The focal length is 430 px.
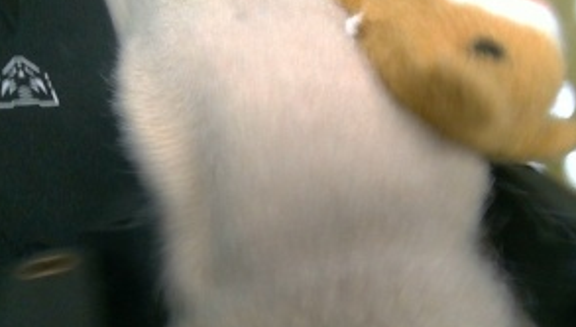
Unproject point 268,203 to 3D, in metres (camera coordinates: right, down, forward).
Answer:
(-0.004, 0.008, 0.080)

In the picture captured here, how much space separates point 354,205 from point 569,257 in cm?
3.7

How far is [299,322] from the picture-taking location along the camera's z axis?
7.3cm

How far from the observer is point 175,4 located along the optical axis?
3.79 inches

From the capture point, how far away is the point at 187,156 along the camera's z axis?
0.291ft

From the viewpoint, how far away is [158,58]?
9.6 cm

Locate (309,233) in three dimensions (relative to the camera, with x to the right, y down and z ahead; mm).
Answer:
(4, 13, 79)

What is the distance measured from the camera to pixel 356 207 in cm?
8.0

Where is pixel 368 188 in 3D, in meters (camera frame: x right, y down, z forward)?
(0.016, 0.005, 0.081)

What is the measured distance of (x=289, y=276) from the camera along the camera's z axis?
7.7 centimetres

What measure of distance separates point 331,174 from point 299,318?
0.088 feet

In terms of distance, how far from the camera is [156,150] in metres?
0.090

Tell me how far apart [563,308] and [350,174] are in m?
0.045

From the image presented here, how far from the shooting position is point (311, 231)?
79mm

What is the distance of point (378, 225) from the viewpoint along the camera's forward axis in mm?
80
